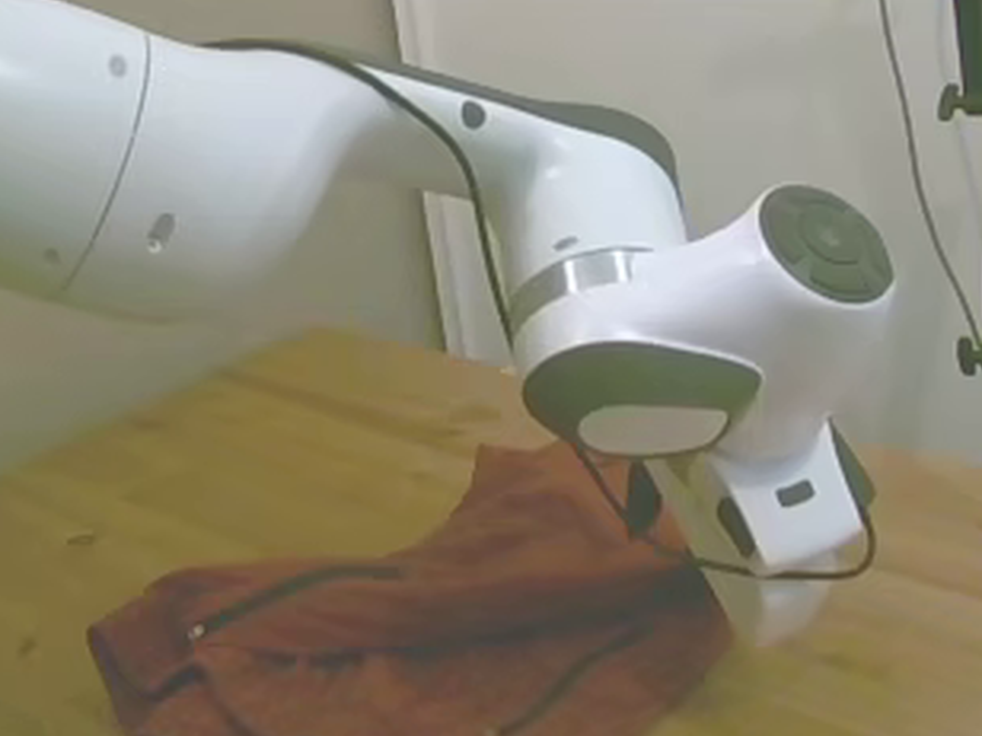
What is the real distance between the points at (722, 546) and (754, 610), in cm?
3.8
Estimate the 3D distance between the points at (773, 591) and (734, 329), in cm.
17.1
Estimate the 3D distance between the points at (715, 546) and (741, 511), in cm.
7.7
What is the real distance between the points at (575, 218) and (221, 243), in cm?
19.9
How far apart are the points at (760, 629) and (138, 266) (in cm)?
40.5
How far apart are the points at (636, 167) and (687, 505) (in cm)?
22.2
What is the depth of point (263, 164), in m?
0.460
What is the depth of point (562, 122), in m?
0.629
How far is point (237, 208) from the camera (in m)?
0.451
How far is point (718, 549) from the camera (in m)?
0.698
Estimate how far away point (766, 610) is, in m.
0.650
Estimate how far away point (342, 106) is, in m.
0.525
